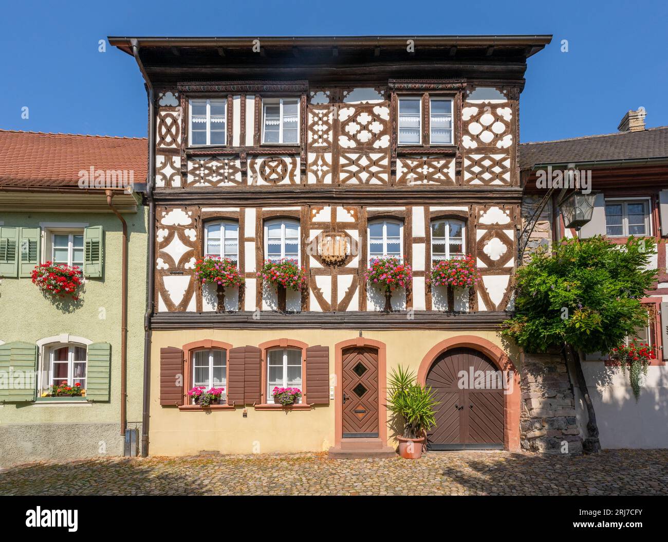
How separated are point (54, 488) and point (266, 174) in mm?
7239

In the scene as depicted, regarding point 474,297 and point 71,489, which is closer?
point 71,489

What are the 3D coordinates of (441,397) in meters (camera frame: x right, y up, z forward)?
(2.42, -2.86, 9.07)

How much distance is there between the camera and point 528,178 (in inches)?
348

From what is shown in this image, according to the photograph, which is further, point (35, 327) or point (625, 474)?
point (35, 327)

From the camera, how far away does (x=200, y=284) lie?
29.6 feet

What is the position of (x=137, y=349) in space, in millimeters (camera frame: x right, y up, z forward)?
(-4382, -1747, 8945)

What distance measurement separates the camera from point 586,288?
7664mm

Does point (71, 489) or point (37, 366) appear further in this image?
point (37, 366)

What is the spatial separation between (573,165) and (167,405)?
397 inches

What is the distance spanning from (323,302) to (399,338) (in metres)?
1.87

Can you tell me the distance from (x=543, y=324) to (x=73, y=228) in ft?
34.2

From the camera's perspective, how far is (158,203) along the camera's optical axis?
920 centimetres

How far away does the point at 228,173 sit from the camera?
9.28 m

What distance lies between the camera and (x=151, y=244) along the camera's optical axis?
908 centimetres

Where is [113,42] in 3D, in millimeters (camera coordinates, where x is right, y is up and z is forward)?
(-4938, 5110, 8977)

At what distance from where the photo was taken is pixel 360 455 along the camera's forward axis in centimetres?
834

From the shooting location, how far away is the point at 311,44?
888cm

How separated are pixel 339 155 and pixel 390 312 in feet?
12.4

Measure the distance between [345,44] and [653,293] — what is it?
8.92 m

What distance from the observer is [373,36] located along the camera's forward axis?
880cm
